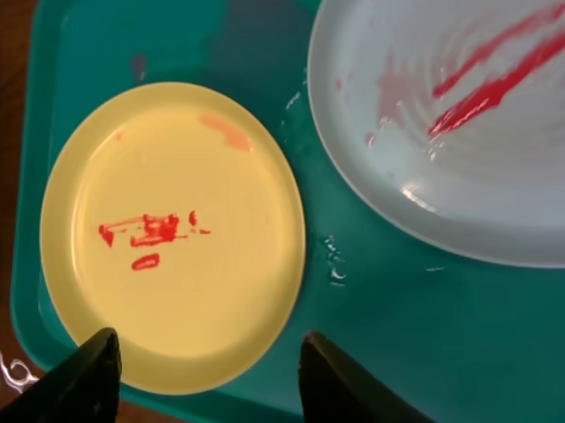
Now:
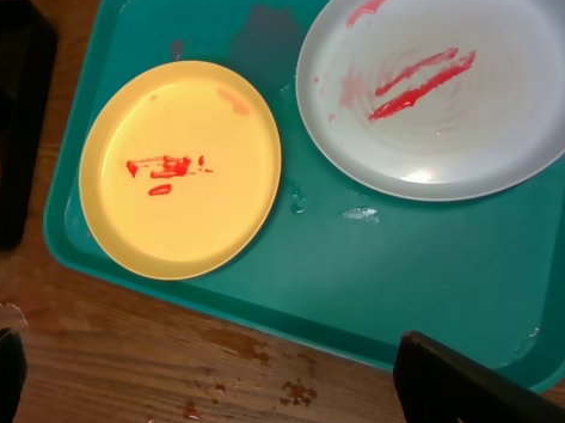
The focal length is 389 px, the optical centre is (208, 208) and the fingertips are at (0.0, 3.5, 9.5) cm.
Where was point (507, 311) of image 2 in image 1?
out of view
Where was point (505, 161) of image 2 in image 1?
out of view
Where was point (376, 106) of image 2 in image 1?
[437, 114]
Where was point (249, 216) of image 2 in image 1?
[269, 293]
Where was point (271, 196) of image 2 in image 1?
[298, 263]
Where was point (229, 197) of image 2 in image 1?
[239, 267]
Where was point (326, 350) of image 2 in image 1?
out of view
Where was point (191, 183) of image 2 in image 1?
[184, 250]
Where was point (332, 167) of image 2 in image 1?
[379, 218]
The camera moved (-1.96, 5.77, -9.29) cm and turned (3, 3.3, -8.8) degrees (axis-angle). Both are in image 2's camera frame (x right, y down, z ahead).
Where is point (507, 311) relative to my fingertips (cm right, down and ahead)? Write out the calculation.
Match in image 1: out of view, so can't triangulate
Depth by eye ≈ 24.7 cm
Right of the camera ≈ 19.2 cm
Down from the camera ≈ 6.6 cm
Offset = (right, down, depth) - fingertips = (19.2, 6.6, 24.7) - (0.0, 3.5, 9.5) = (19.2, 3.1, 15.2) cm
Would the fingertips close on that exact spot? no
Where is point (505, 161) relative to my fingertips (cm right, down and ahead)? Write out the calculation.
Match in image 1: out of view, so can't triangulate
Depth by eye ≈ 25.7 cm
Right of the camera ≈ 19.9 cm
Down from the camera ≈ -3.1 cm
Offset = (right, down, depth) - fingertips = (19.9, -3.1, 25.7) - (0.0, 3.5, 9.5) = (19.9, -6.6, 16.2) cm
Would the fingertips close on that exact spot? no
